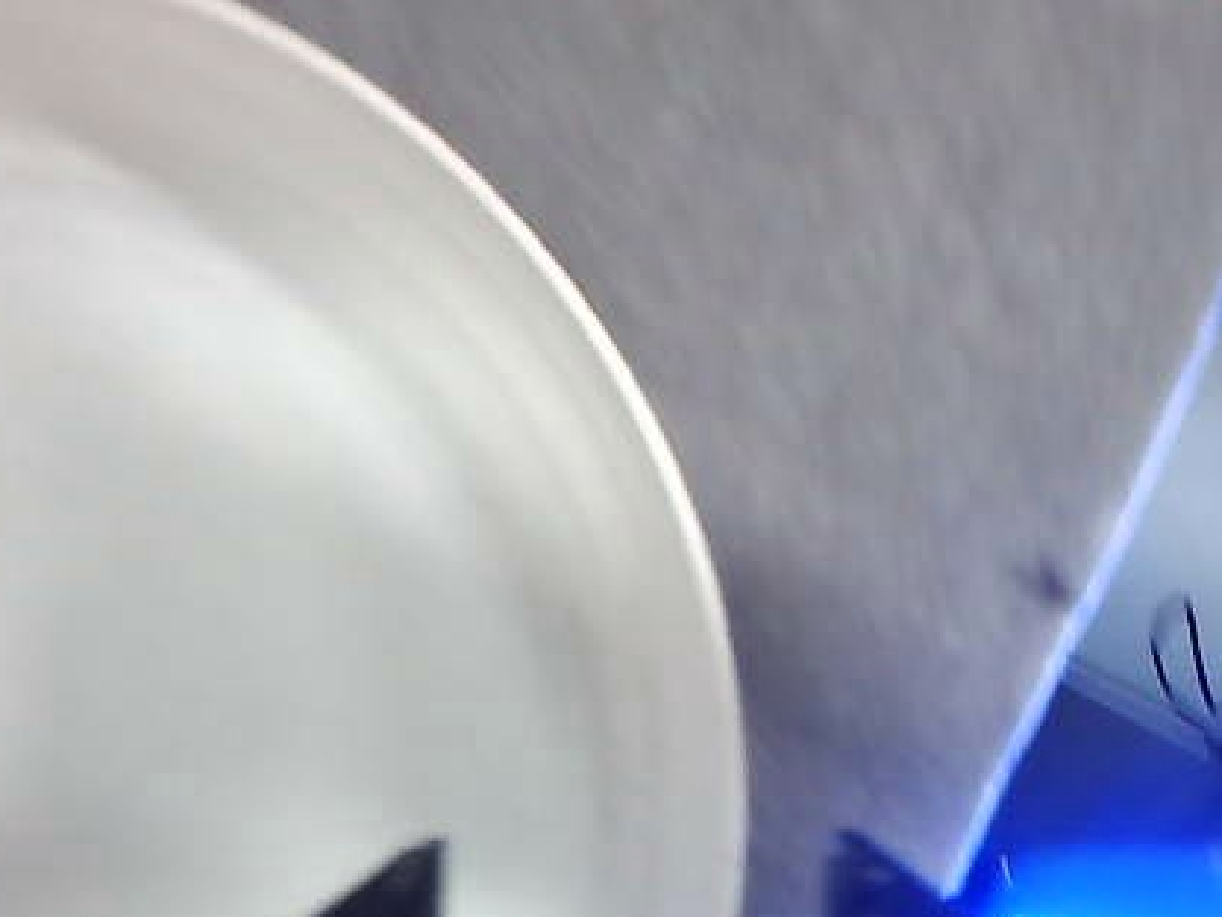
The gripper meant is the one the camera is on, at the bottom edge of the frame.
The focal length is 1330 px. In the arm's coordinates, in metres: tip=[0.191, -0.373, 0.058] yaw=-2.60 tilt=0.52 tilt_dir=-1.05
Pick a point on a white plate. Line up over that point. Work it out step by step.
White plate: at (189, 527)
Spot straight below the gripper: (637, 866)
Error right in the picture ≈ -0.063 m
Error up in the picture ≈ 0.048 m
Picture right, in the arm's axes = (cos(yaw), sin(yaw)) = (cos(-2.60), sin(-2.60)) = (-0.857, -0.516)
Picture up, in the arm's axes = (-sin(yaw), cos(yaw)) = (0.516, -0.857)
Move = error right × picture right + error up × picture up = -0.063 × (-0.857, -0.516) + 0.048 × (0.516, -0.857) = (0.079, -0.009) m
Target = tip + move = (0.191, -0.373) + (0.079, -0.009) = (0.270, -0.382) m
Length of the move = √(0.079² + (-0.009)²) = 0.080 m
Lined up already (within 0.02 m)? 0.080 ≥ 0.02, so no
